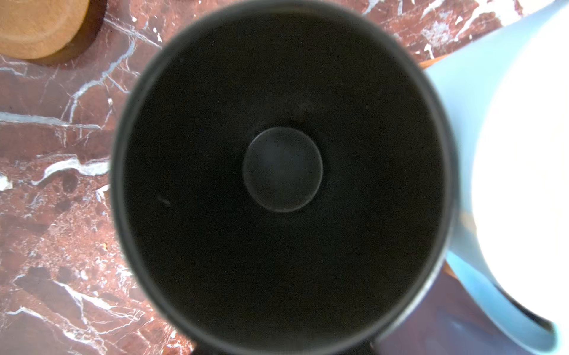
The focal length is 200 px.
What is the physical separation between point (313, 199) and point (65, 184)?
203 mm

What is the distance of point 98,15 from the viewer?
139 millimetres

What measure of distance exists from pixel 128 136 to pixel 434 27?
18.9 centimetres

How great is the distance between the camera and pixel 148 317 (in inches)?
7.33

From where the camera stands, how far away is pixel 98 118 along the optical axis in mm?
155

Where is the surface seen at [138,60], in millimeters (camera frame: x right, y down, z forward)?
(-107, -80, 147)

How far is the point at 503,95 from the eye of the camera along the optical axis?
0.04 m

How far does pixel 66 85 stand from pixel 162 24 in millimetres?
87

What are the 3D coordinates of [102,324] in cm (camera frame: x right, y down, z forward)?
(-17.1, 13.1, 18.9)

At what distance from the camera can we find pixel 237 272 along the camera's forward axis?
76mm

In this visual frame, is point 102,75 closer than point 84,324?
Yes

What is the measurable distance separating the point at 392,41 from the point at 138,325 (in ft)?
0.88

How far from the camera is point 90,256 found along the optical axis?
177 mm

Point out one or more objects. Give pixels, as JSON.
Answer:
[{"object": "black mug", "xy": [281, 169]}]

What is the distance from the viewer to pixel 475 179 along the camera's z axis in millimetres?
47

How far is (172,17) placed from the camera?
0.14 metres

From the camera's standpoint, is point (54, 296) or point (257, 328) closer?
point (257, 328)

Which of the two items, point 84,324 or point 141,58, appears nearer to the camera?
point 141,58
